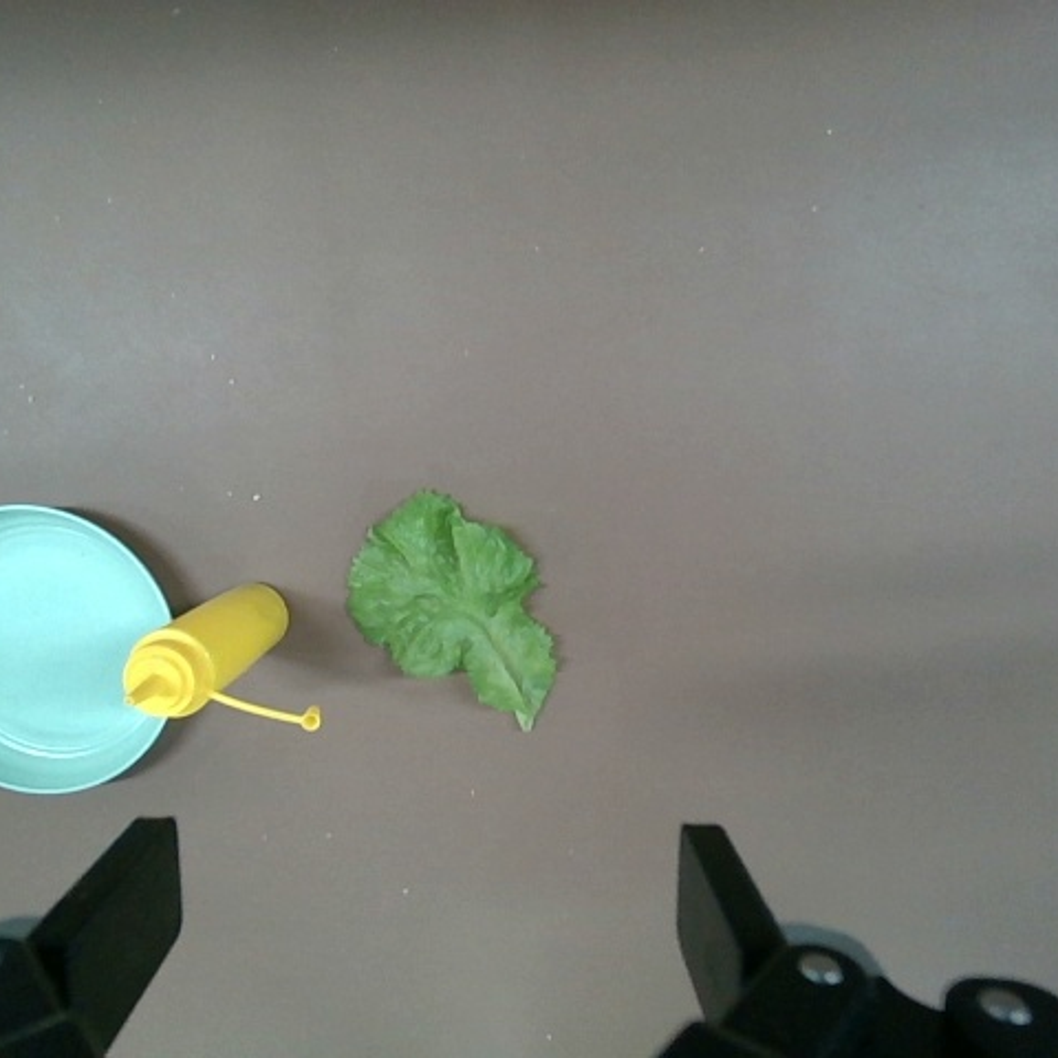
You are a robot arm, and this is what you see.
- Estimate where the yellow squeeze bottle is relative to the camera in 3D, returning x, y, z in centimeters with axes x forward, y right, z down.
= (42.9, -15.7, 6.7)
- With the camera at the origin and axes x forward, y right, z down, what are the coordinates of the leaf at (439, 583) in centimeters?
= (55.6, -3.4, 3.3)
